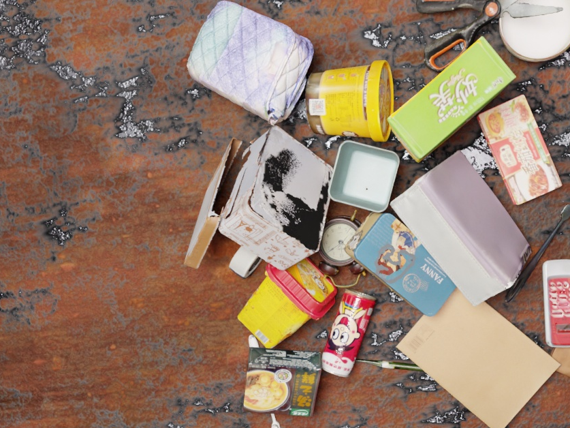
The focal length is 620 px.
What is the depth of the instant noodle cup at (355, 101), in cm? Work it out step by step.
Opposite edges: (305, 101), (394, 101)
Physical span ≈ 13.4 cm
Span in pixels = 394 − 305 = 89 px
Distance from the camera = focal length × physical span ÷ span in pixels = 620 × 13.4 ÷ 89 = 93.3 cm
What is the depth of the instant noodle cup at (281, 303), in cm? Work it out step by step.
Opposite edges: (251, 333), (317, 268)
Physical span ≈ 14.8 cm
Span in pixels = √((317 − 251)² + (333 − 268)²) = 93 px
Distance from the camera = focal length × physical span ÷ span in pixels = 620 × 14.8 ÷ 93 = 98.7 cm
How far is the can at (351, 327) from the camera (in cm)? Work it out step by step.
Opposite edges: (361, 292), (332, 374)
Physical span ≈ 13.9 cm
Span in pixels = √((361 − 332)² + (374 − 292)²) = 87 px
Distance from the camera = focal length × physical span ÷ span in pixels = 620 × 13.9 ÷ 87 = 99.1 cm
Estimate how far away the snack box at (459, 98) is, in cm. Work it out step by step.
Opposite edges: (401, 143), (500, 56)
Physical span ≈ 18.6 cm
Span in pixels = √((500 − 401)² + (143 − 56)²) = 132 px
Distance from the camera = focal length × physical span ÷ span in pixels = 620 × 18.6 ÷ 132 = 87.4 cm
